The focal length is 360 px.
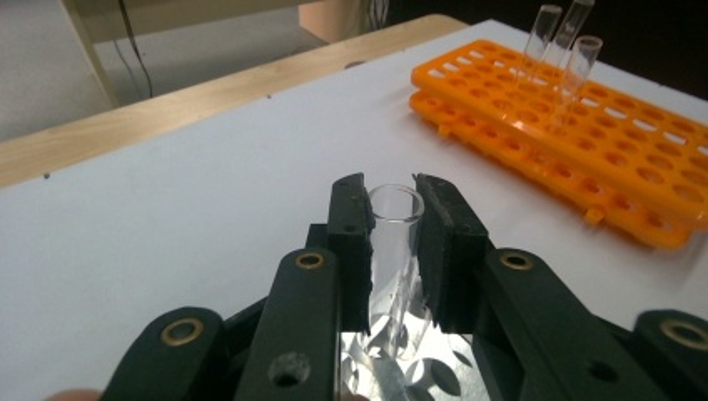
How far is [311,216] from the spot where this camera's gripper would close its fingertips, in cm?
16.0

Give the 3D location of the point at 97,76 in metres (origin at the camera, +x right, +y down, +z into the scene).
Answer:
(-0.948, -0.460, 1.329)

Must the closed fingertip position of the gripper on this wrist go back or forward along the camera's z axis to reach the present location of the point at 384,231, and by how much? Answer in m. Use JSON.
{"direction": "back", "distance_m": 0.023}

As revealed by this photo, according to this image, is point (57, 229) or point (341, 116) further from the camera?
point (341, 116)

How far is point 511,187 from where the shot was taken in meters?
0.297

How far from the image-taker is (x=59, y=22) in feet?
7.203

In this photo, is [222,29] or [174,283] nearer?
[174,283]

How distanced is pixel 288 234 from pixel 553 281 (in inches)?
8.10

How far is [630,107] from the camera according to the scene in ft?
1.002

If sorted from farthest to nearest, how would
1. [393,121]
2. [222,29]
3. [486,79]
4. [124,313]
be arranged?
[222,29], [393,121], [486,79], [124,313]

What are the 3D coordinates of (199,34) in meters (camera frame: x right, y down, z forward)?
(-0.866, -0.932, 2.019)

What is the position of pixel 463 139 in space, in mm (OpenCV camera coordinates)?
(97, -54, 321)

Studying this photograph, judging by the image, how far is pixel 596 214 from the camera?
0.259 m

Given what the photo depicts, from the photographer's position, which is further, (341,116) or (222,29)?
(222,29)

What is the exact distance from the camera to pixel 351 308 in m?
0.083

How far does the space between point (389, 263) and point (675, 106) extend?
0.475 metres

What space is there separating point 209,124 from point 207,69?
1.609 m

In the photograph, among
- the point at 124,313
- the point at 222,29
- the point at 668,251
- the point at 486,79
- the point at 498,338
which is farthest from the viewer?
the point at 222,29

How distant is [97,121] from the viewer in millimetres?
369

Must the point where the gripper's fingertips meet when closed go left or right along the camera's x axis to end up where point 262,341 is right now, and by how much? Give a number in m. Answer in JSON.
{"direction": "left", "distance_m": 0.023}

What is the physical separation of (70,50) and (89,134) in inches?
84.84

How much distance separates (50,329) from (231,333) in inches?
7.92

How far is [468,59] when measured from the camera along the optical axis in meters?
0.356

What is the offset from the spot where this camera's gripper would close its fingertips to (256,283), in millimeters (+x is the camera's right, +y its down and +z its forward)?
(-71, 50, 114)

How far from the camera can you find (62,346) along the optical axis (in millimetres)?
192

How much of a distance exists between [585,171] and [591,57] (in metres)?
0.076

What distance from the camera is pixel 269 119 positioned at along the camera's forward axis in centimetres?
34.8
